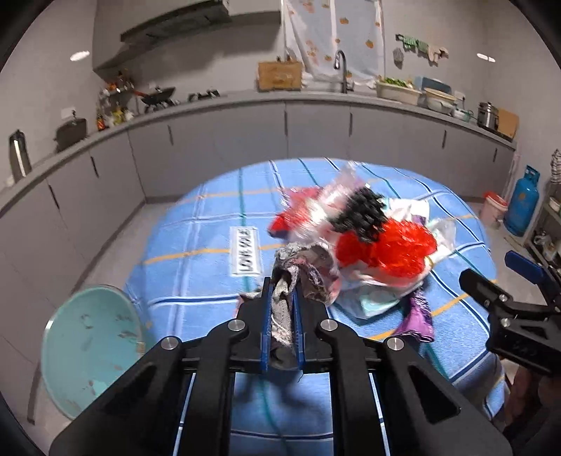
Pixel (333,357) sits six centimetres from the camera.
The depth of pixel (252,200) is thirty-nine centimetres.
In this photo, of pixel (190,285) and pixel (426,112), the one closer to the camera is pixel (190,285).
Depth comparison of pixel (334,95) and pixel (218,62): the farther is pixel (218,62).
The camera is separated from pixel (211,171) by one hundred fifty-one centimetres.
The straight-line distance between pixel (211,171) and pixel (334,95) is one hundred one centimetres.
